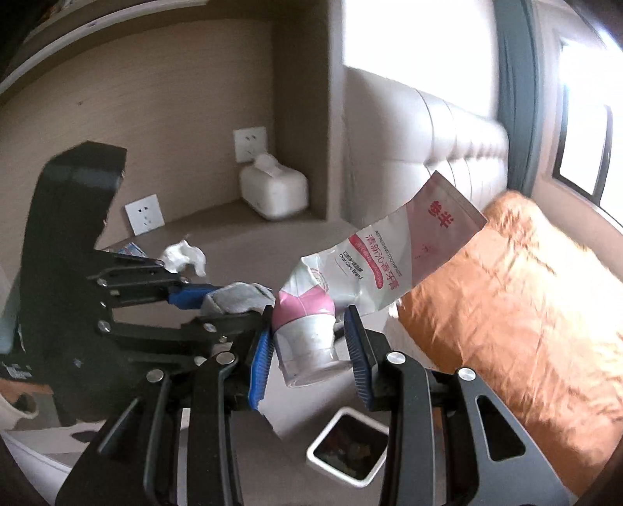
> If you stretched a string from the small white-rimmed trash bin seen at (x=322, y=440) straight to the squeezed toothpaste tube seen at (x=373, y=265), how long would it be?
0.661 meters
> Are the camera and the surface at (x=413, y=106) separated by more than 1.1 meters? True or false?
false
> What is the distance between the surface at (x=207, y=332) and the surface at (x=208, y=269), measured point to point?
0.285 meters
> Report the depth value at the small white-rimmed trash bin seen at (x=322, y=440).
0.537 meters
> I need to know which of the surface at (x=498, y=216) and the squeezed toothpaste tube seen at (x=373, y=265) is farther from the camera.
the surface at (x=498, y=216)
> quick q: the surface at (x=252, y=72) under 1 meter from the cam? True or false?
true
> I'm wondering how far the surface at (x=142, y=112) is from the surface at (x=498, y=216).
1.611 meters
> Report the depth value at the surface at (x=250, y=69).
0.431 meters
